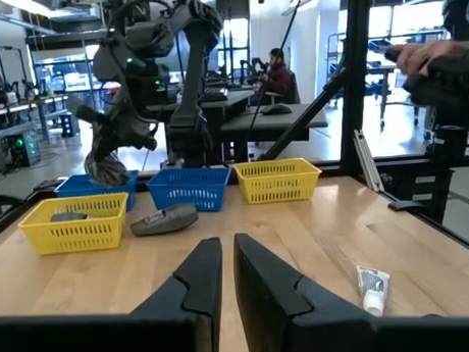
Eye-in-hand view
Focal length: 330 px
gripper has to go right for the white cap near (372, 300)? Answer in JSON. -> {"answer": true}
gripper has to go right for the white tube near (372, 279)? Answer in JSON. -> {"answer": true}
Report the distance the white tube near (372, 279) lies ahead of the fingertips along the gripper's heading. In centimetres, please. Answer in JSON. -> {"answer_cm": 22.3}
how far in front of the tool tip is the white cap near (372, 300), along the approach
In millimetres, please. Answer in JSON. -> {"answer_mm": 176}
